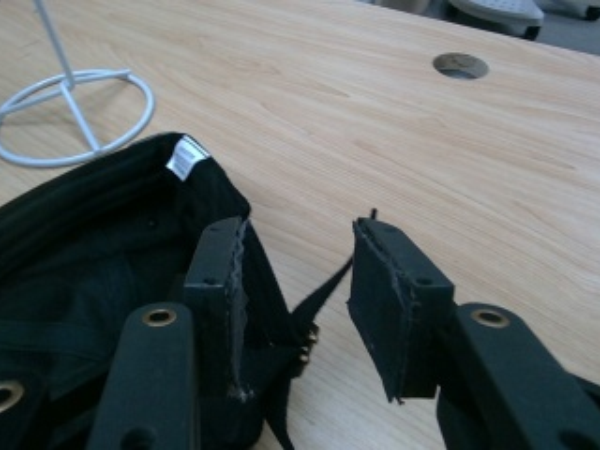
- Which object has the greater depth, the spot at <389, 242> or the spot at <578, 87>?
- The spot at <578, 87>.
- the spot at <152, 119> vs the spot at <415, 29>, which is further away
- The spot at <415, 29>.
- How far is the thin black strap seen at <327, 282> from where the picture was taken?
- 23.3 cm.
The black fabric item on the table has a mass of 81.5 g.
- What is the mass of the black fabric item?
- 81.5 g
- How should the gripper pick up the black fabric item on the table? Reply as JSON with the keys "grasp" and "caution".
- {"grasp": "pinch a folded edge of the fabric gently between the jaws", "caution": "keep the loose strap from snagging on the gripper"}
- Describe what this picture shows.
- A black two-jawed gripper reaches over a light wood-grain table where a black fabric item with a strap lies near a white wire stand.
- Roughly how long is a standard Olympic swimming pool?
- About 50 metres
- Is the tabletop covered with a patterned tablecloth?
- No, the wood-grain tabletop is bare of any tablecloth.
